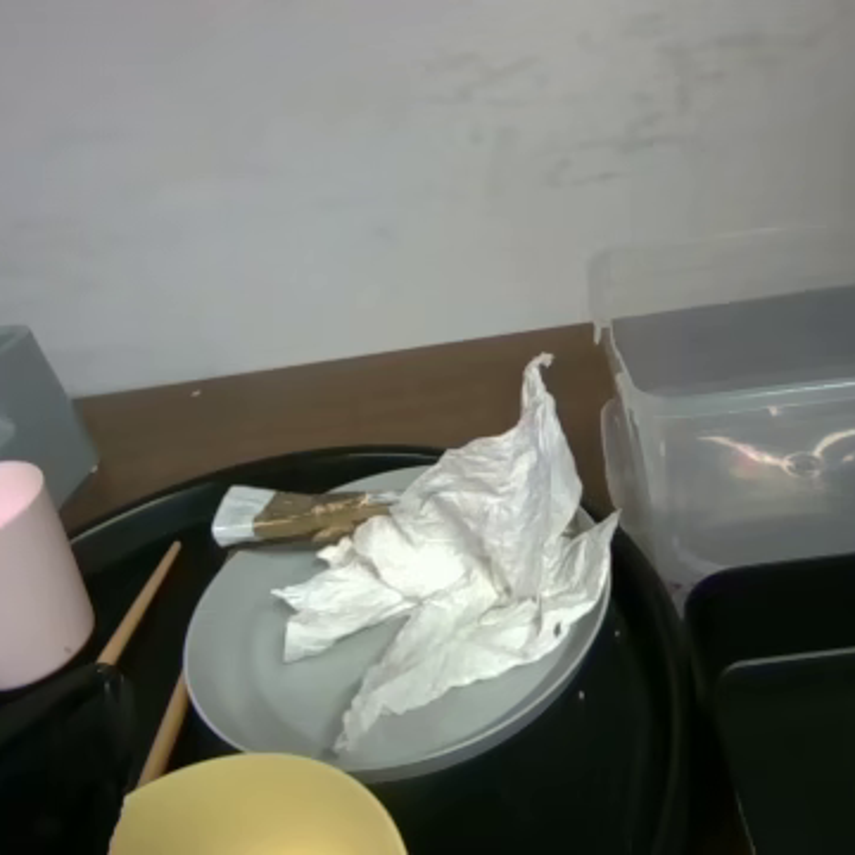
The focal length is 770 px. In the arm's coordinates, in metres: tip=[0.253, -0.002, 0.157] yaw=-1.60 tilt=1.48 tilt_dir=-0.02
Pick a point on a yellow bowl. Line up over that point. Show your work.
Yellow bowl: at (250, 803)
Where the gripper would land: below the image
Gap right in the image ≈ -0.096 m
Gap up in the image ≈ 0.081 m
Image right, in the arm's axes = (cos(yaw), sin(yaw)) = (cos(-1.60), sin(-1.60)) = (-0.029, -1.000)
Image up, in the arm's axes = (-sin(yaw), cos(yaw)) = (1.000, -0.029)
Move = gap right * image right + gap up * image up = -0.096 * (-0.029, -1.000) + 0.081 * (1.000, -0.029) = (0.084, 0.094) m
New position = tip + move = (0.253, -0.002) + (0.084, 0.094) = (0.337, 0.092) m
Distance to move = sqrt(0.084^2 + 0.094^2) = 0.126 m
Lined up already (within 0.02 m)? 0.126 >= 0.02, so no
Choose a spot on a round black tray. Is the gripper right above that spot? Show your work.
Round black tray: at (578, 784)
Where the gripper would land: below the image
Gap right in the image ≈ 0.003 m
Gap up in the image ≈ 0.104 m
Image right, in the arm's axes = (cos(yaw), sin(yaw)) = (cos(-1.60), sin(-1.60)) = (-0.029, -1.000)
Image up, in the arm's axes = (-sin(yaw), cos(yaw)) = (1.000, -0.029)
Move = gap right * image right + gap up * image up = 0.003 * (-0.029, -1.000) + 0.104 * (1.000, -0.029) = (0.104, -0.006) m
New position = tip + move = (0.253, -0.002) + (0.104, -0.006) = (0.357, -0.008) m
Distance to move = sqrt(0.104^2 + (-0.006)^2) = 0.104 m
Lined up (within 0.02 m)? 0.104 >= 0.02, so no
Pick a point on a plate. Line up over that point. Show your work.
Plate: at (271, 704)
Where the gripper would land: below the image
Gap right in the image ≈ -0.121 m
Gap up in the image ≈ 0.155 m
Image right, in the arm's axes = (cos(yaw), sin(yaw)) = (cos(-1.60), sin(-1.60)) = (-0.029, -1.000)
Image up, in the arm's axes = (-sin(yaw), cos(yaw)) = (1.000, -0.029)
Move = gap right * image right + gap up * image up = -0.121 * (-0.029, -1.000) + 0.155 * (1.000, -0.029) = (0.159, 0.117) m
New position = tip + move = (0.253, -0.002) + (0.159, 0.117) = (0.412, 0.115) m
Distance to move = sqrt(0.159^2 + 0.117^2) = 0.197 m
Lined up already (within 0.02 m)? 0.197 >= 0.02, so no
